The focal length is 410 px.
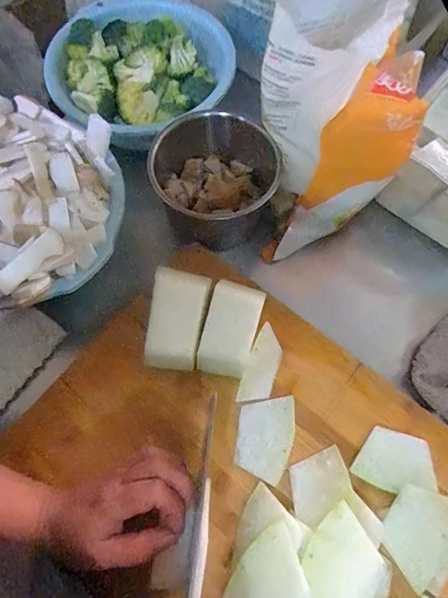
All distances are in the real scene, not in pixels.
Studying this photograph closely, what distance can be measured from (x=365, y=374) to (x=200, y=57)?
0.429 m

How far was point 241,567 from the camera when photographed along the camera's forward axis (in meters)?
0.341

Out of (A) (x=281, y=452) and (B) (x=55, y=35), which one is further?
(B) (x=55, y=35)

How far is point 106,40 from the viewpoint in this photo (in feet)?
1.603

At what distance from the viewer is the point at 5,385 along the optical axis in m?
0.413

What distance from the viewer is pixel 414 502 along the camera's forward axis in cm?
36.3

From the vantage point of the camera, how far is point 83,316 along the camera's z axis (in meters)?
0.433

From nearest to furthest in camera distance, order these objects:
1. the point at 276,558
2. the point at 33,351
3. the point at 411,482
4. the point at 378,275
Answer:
the point at 276,558, the point at 411,482, the point at 33,351, the point at 378,275

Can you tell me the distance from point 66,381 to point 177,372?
110 millimetres

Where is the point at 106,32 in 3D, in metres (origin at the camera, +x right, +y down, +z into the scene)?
(-0.145, -0.329, 0.494)

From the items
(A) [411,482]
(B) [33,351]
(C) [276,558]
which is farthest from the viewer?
(B) [33,351]

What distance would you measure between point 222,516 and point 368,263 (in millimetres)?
302

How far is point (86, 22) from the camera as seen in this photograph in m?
0.488

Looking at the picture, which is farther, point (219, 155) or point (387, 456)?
point (219, 155)

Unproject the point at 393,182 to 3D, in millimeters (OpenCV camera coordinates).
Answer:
(182, -125, 445)

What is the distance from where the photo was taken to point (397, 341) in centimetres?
44.6

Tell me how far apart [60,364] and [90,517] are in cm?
16.9

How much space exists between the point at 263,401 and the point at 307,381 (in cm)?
4.8

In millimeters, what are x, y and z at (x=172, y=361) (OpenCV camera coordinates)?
(-46, 56, 370)

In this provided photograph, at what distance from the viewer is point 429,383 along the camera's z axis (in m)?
0.416

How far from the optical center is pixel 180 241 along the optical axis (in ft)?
1.482

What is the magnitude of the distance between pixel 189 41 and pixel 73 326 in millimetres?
381

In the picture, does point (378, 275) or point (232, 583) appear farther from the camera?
point (378, 275)
